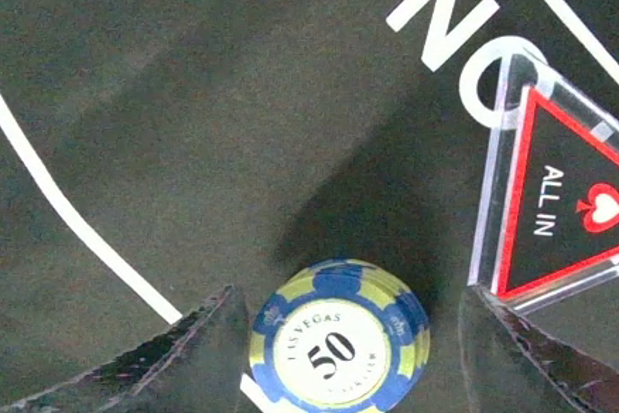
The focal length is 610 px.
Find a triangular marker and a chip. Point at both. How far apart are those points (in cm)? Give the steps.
Triangular marker: pixel (591, 210), depth ≈ 14.7 cm
Chip: pixel (341, 327), depth ≈ 14.4 cm
Difference in the image plane ≈ 6.6 cm
Depth difference = 14.7 - 14.4 = 0.3 cm
Straight-line distance = √(difference in the image plane² + depth difference²) = √(6.6² + 0.3²) = 6.6 cm
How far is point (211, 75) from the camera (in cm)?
15.1
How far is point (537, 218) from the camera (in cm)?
14.7
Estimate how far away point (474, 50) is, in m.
0.148
